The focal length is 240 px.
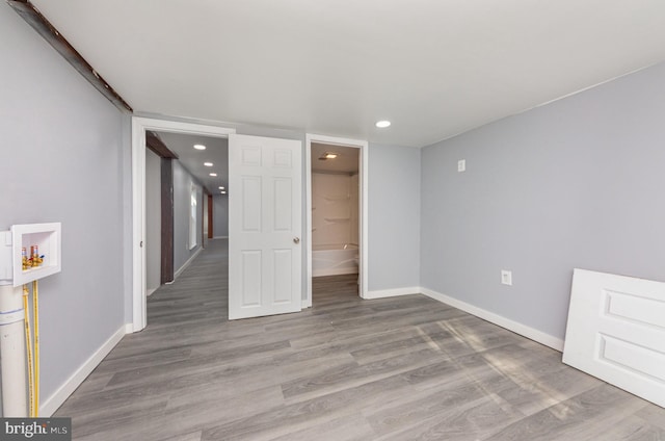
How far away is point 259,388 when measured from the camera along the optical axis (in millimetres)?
1615

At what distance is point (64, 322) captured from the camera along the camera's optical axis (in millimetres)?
1532

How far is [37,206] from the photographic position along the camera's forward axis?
1322 millimetres

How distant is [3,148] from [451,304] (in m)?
3.93

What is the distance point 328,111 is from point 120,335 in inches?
114

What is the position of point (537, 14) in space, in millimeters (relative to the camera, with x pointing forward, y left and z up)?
(1250, -1051, 1056)

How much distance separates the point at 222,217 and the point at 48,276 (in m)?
11.8

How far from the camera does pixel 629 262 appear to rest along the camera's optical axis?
1.73 metres

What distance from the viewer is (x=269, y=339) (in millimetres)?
2273

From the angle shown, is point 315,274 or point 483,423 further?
point 315,274

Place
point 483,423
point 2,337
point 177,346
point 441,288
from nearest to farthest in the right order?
point 2,337
point 483,423
point 177,346
point 441,288

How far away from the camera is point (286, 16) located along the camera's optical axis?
127 centimetres

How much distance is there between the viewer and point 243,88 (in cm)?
199

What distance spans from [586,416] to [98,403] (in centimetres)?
286

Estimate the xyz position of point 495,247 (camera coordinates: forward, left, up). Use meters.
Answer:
(2.63, -1.75, -0.29)

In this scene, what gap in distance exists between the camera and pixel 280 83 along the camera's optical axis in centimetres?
191

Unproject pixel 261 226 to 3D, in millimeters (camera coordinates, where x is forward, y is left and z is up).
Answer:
(2812, 820, -66)

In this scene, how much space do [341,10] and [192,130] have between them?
207cm

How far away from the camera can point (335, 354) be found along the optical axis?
2.02m

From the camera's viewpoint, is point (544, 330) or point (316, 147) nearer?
point (544, 330)

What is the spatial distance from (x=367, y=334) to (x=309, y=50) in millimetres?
2369

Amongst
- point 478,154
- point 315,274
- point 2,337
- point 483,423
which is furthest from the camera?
point 315,274

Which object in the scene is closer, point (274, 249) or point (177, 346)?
point (177, 346)
